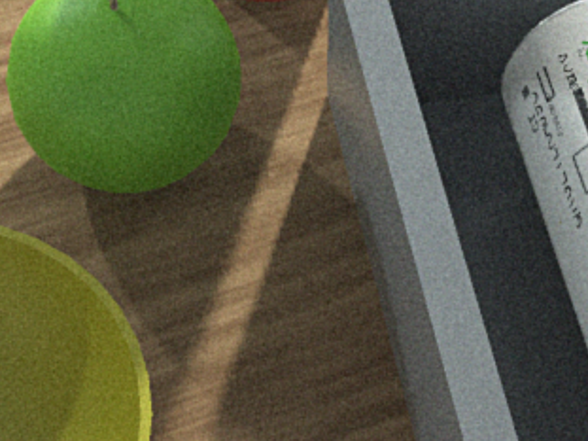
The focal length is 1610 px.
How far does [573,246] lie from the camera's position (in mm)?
447

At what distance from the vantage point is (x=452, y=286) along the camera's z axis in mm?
430

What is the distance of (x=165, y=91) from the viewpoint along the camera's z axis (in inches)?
19.26

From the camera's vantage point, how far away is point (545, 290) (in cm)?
51.2

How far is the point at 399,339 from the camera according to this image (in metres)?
0.486
